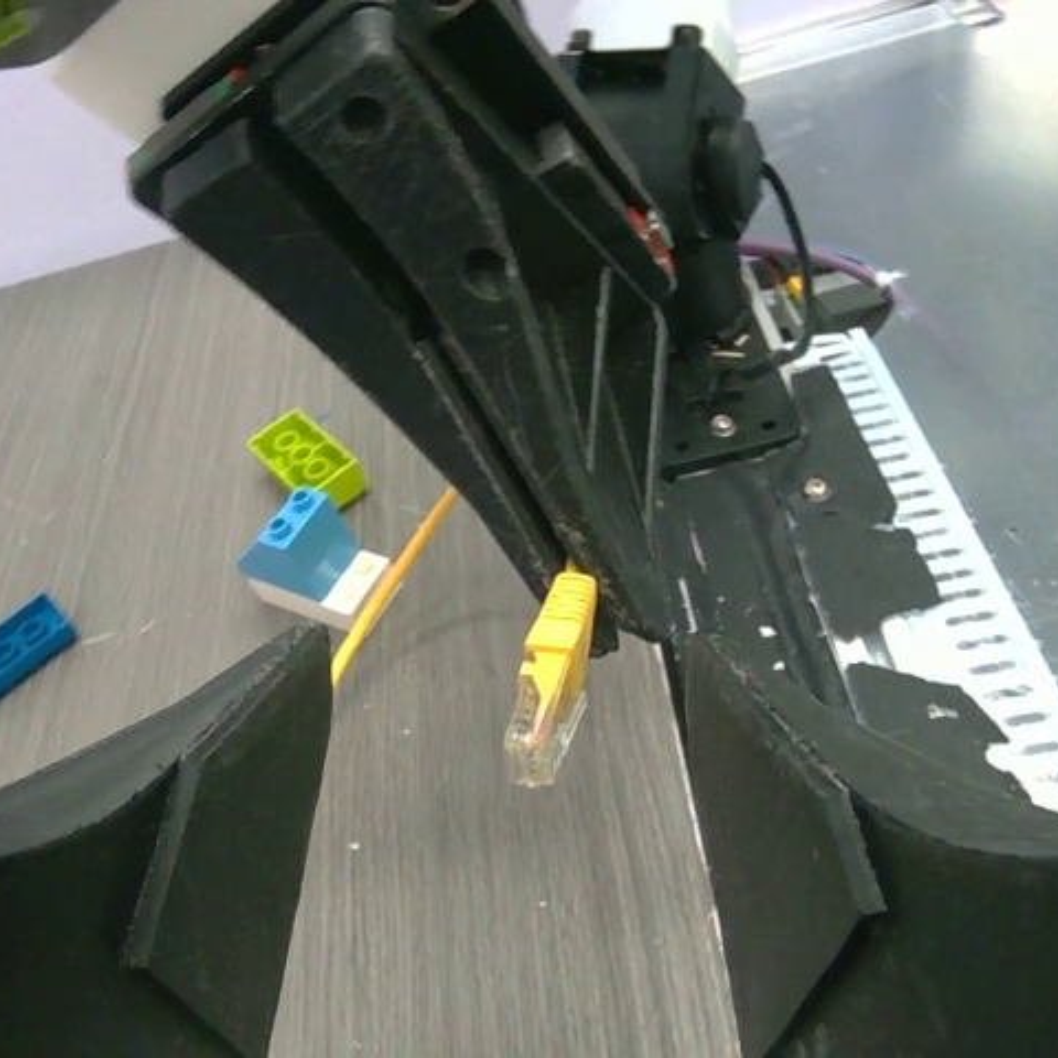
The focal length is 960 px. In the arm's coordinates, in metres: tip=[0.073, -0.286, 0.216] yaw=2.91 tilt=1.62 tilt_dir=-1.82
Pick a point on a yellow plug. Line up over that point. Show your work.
Yellow plug: pixel (552, 682)
Going straight down, the gripper lands at: (527, 694)
Gap right in the picture ≈ 0.005 m
Gap up in the picture ≈ 0.002 m
Picture right, in the arm's axes = (cos(yaw), sin(yaw)) = (cos(2.91), sin(2.91)) = (-0.973, 0.230)
Picture up, in the arm's axes = (-sin(yaw), cos(yaw)) = (-0.230, -0.973)
Move = gap right × picture right + gap up × picture up = 0.005 × (-0.973, 0.230) + 0.002 × (-0.230, -0.973) = (-0.005, -0.001) m
Target = tip + move = (0.073, -0.286) + (-0.005, -0.001) = (0.068, -0.287) m
Length of the move = √((-0.005)² + (-0.001)²) = 0.005 m
Lined up already (within 0.02 m)? 0.005 < 0.02, so yes
